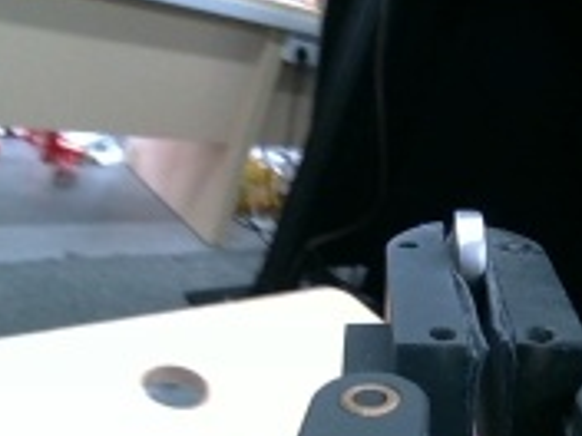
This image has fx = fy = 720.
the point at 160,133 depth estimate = 195.4 cm
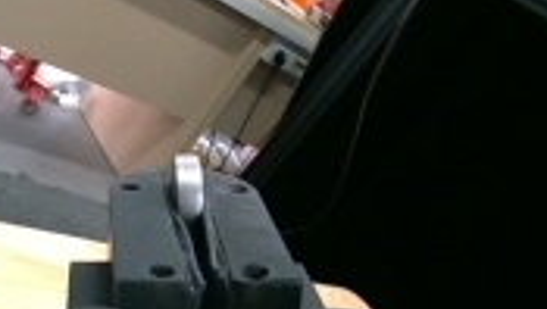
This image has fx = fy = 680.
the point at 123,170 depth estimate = 224.2 cm
